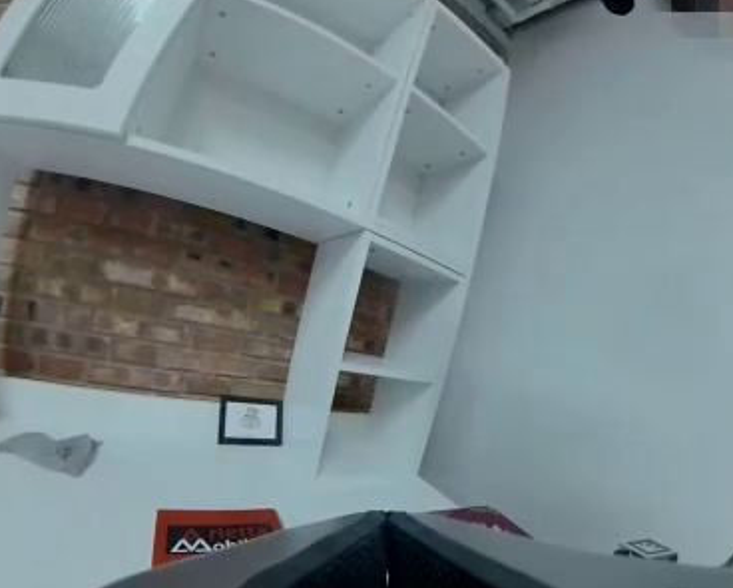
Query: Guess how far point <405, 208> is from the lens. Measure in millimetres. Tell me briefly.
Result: The distance between the lens and point <405, 208> is 889 mm.
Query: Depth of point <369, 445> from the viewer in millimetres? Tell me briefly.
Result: The camera's distance to point <369, 445> comes out to 752 mm.
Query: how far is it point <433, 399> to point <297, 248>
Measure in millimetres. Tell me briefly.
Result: The 3D distance between point <433, 399> and point <297, 248> comes to 518 mm.
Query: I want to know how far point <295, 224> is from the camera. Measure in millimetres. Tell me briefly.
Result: Measured from the camera, point <295, 224> is 632 mm away.
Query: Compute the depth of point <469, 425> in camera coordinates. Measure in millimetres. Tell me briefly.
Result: From the lens, point <469, 425> is about 915 mm away.
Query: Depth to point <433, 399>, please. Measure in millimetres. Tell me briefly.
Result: Point <433, 399> lies at roughly 675 mm from the camera.
